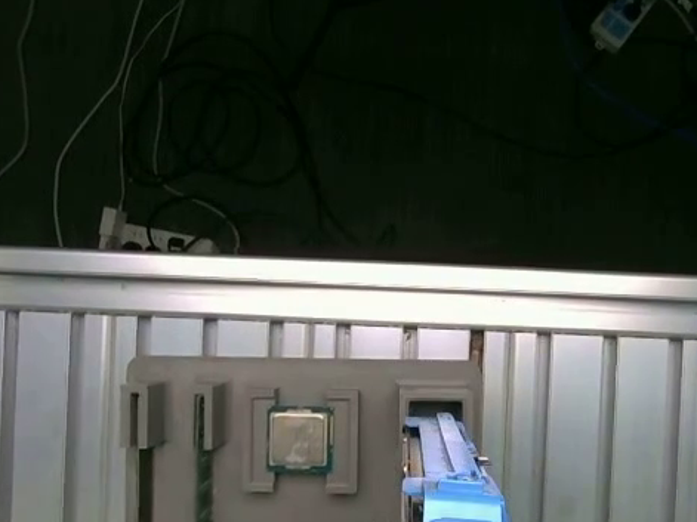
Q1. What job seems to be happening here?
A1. It looks like computer parts are being handled or assembled using a grey fixture, though the exact step isn't clear.

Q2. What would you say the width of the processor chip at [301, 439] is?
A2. 3.6 centimeters

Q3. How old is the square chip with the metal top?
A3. The photo can't tell us how old the chip is.

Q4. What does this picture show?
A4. A grey fixture holding a square computer processor sits on a ridged silvery metal surface, with a blue device at its right side and cables and power strips on the dark floor beyond.

